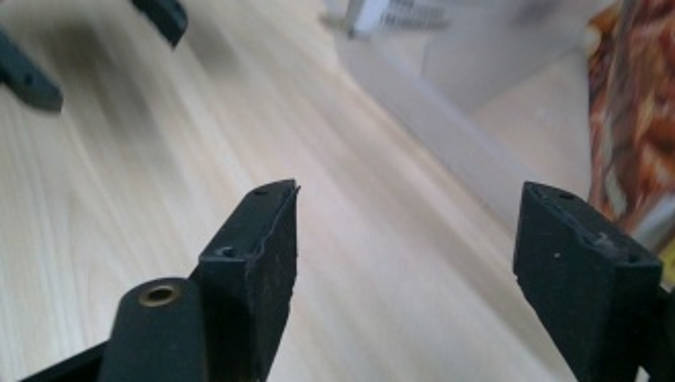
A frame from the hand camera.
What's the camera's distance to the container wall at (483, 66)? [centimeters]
21.4 cm.
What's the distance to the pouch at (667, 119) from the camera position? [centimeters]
13.0 cm.
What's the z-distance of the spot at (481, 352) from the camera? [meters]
0.169 m.
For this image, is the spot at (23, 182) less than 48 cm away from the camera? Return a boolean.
True
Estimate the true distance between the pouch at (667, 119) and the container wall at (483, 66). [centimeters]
9.7 cm.
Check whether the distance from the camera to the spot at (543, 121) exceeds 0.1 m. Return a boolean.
True
